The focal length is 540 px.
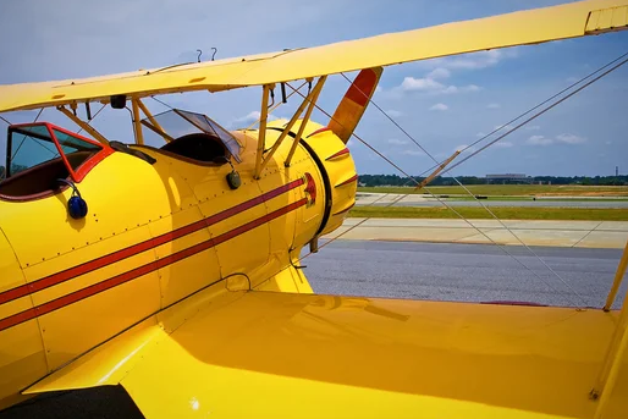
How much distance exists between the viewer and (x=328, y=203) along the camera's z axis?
5.61 meters

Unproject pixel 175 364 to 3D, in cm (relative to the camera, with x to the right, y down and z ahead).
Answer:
(-79, 88, 308)

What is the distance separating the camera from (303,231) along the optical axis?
17.2 feet

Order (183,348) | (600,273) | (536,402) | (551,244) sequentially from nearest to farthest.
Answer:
(536,402) → (183,348) → (600,273) → (551,244)

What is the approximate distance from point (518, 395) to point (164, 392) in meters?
1.78

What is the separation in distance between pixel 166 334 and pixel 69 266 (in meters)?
0.77

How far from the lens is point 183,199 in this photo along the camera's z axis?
3.67m

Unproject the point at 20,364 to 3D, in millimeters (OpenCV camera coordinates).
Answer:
(-1493, 788, 2763)

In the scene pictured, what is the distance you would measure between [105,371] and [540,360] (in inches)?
92.7

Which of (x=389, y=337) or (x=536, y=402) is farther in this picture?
(x=389, y=337)

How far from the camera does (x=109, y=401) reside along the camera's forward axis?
408cm

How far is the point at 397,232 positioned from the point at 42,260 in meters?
10.4

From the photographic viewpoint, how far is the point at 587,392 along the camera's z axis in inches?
103

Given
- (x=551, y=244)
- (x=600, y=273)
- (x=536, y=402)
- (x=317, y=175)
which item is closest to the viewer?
(x=536, y=402)

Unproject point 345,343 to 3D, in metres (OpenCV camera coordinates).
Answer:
(0.18, 0.79, 3.22)

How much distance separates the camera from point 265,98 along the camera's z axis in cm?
371

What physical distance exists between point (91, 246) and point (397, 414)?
1853 millimetres

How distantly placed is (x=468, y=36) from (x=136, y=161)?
2204mm

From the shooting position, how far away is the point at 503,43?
2.80m

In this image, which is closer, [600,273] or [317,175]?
[317,175]

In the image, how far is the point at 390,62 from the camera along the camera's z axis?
3.04 m

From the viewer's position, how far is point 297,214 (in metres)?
5.01

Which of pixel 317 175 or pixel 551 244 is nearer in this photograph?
pixel 317 175
